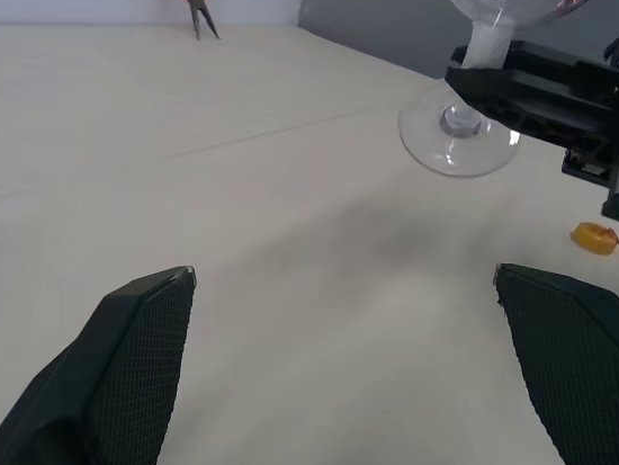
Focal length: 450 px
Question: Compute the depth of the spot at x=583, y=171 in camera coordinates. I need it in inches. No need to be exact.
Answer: 8 inches

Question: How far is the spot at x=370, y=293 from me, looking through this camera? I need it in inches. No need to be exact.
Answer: 10 inches

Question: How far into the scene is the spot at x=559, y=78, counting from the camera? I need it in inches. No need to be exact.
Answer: 8 inches

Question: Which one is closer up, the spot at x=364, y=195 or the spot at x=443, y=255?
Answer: the spot at x=443, y=255

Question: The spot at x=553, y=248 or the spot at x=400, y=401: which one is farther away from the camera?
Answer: the spot at x=553, y=248

